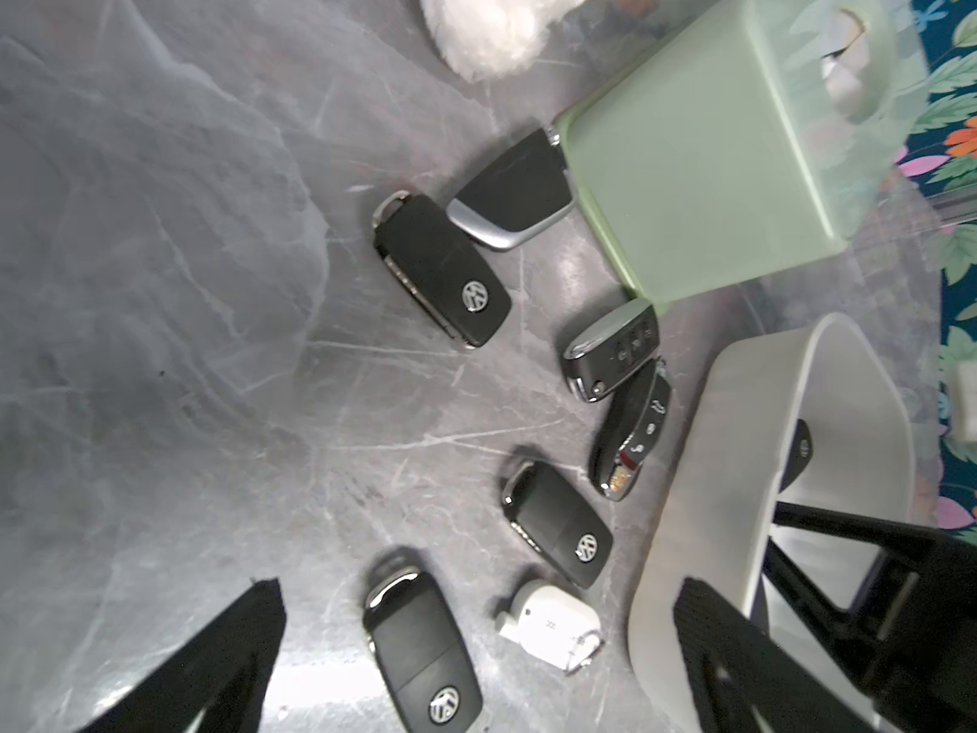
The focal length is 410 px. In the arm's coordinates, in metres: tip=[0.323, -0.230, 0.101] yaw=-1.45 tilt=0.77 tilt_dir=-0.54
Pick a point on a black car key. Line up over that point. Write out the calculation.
Black car key: at (435, 263)
Where the gripper would land: (381, 521)
Gap right in the picture ≈ 0.015 m
Gap up in the picture ≈ 0.100 m
Picture right, in the arm's axes = (cos(yaw), sin(yaw)) = (cos(-1.45), sin(-1.45)) = (0.121, -0.993)
Picture up, in the arm's axes = (-sin(yaw), cos(yaw)) = (0.993, 0.121)
Move = gap right * picture right + gap up * picture up = 0.015 * (0.121, -0.993) + 0.100 * (0.993, 0.121) = (0.101, -0.003) m
Target = tip + move = (0.323, -0.230) + (0.101, -0.003) = (0.424, -0.233) m
Length of the move = sqrt(0.101^2 + (-0.003)^2) = 0.101 m
Lined up before the move (within 0.02 m)? 0.101 >= 0.02, so no
